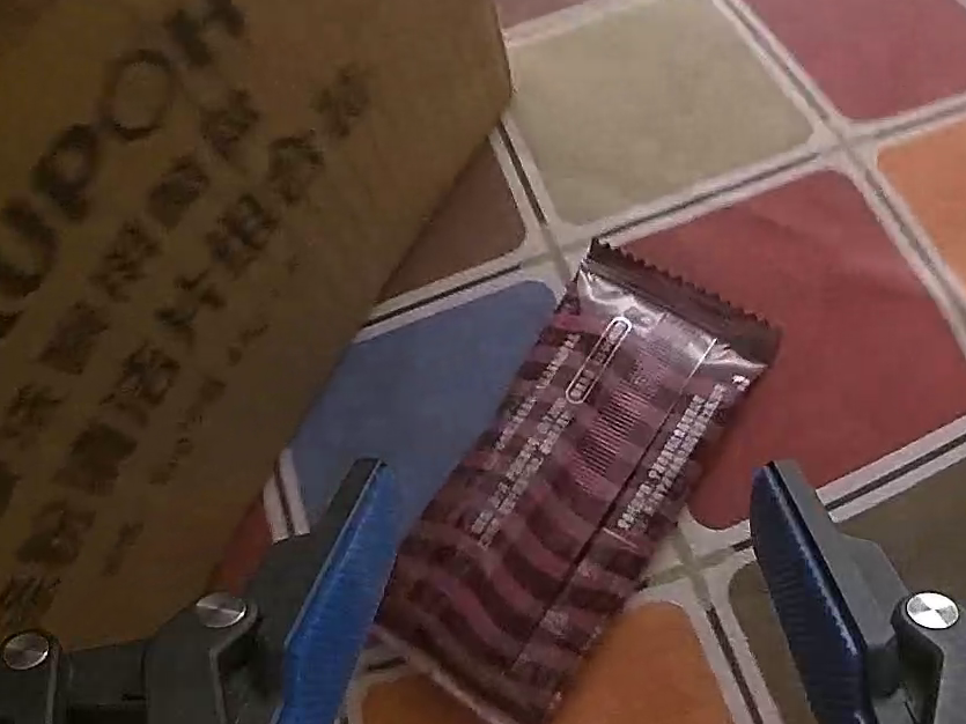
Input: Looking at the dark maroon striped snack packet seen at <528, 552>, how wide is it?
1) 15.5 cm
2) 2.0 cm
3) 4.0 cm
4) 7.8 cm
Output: 3)
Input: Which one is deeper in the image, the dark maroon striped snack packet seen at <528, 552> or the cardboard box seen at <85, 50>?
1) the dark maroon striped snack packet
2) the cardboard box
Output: 1)
